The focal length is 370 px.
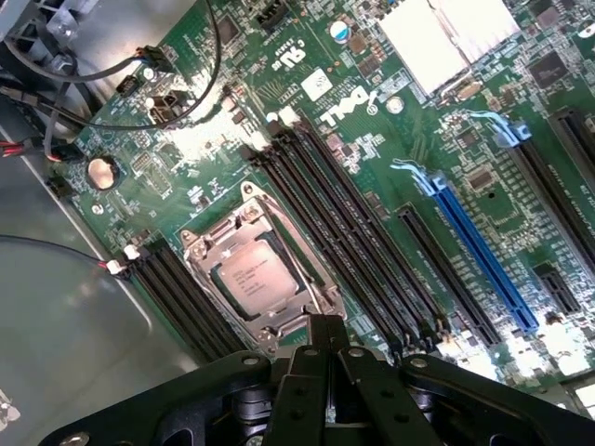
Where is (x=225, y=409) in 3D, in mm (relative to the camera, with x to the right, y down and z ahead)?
(-19, 49, 97)

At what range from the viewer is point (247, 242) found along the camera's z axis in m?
0.222

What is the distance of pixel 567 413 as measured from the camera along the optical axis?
78 millimetres

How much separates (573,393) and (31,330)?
298mm

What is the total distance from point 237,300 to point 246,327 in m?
0.022

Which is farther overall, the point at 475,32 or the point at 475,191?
the point at 475,191

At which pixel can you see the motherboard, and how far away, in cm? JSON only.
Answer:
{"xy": [371, 149], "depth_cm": 19.5}

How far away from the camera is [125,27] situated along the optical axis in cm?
22.6

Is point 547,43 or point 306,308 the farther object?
point 306,308

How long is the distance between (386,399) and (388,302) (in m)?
0.133

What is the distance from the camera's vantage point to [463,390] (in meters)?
0.090

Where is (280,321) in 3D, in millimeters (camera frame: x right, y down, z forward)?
(-11, 60, 234)

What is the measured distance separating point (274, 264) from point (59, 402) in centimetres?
13.6

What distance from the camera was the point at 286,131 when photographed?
0.633 feet

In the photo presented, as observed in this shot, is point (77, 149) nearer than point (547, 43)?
No

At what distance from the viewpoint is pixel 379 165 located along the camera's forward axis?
0.644 feet

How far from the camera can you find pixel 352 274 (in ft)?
0.712

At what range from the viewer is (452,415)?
0.093 metres
